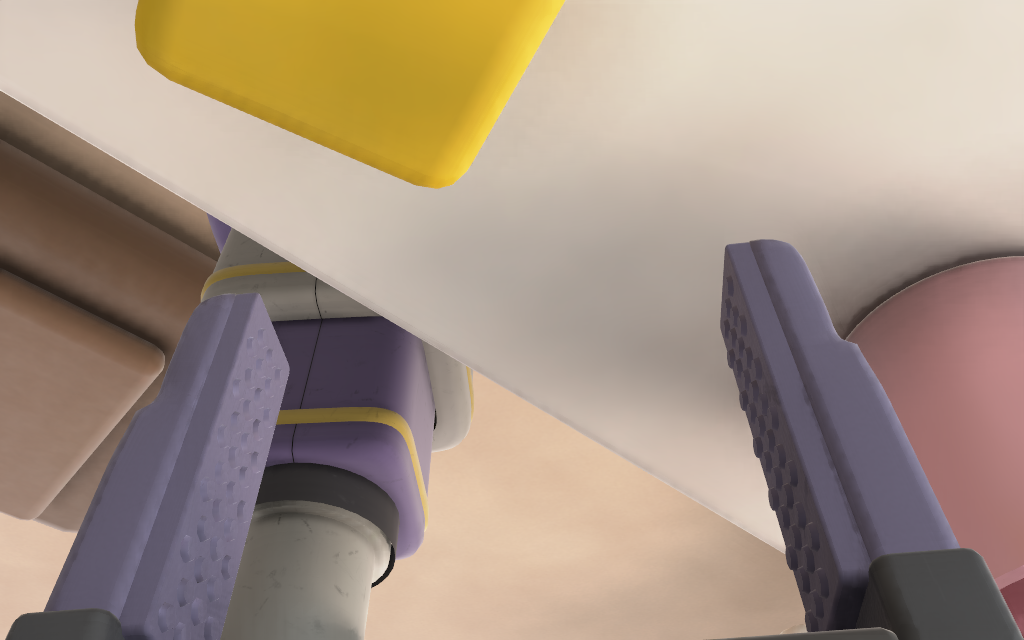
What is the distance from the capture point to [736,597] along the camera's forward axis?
218.5cm

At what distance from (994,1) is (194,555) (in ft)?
0.639

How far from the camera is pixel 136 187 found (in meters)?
1.335

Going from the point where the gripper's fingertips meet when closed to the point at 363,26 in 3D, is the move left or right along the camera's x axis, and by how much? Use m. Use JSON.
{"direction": "left", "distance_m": 0.020}

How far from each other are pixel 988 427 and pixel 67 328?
4.376ft

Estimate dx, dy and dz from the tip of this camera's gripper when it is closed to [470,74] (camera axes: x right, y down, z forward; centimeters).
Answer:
(-0.4, -3.7, 0.4)

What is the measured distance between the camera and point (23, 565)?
208.5cm

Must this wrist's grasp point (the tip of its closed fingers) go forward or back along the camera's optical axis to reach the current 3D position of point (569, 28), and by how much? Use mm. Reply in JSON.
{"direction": "forward", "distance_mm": 60}

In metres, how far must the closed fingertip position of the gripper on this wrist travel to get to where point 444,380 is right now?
0.562

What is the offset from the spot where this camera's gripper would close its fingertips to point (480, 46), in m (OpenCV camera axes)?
(-0.002, -0.041, 0.000)

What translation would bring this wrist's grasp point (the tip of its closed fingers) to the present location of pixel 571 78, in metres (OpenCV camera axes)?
(0.017, -0.055, 0.069)

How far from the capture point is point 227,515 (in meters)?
0.108

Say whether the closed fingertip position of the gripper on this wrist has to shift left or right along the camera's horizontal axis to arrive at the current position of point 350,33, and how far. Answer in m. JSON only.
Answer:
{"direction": "left", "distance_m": 0.022}

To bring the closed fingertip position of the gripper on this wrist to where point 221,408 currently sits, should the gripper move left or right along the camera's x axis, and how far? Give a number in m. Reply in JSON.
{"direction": "left", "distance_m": 0.035}

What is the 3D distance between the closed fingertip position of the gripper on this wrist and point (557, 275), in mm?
111

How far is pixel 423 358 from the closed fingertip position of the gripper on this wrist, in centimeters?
54.6

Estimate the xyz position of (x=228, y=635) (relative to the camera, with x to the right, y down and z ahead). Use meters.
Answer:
(-0.165, 0.183, 0.490)

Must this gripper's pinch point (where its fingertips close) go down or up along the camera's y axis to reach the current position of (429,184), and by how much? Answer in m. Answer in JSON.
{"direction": "up", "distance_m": 0.022}

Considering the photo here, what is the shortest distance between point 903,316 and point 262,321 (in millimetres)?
181

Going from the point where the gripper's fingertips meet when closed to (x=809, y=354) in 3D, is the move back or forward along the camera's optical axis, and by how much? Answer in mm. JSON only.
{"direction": "back", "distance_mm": 28}
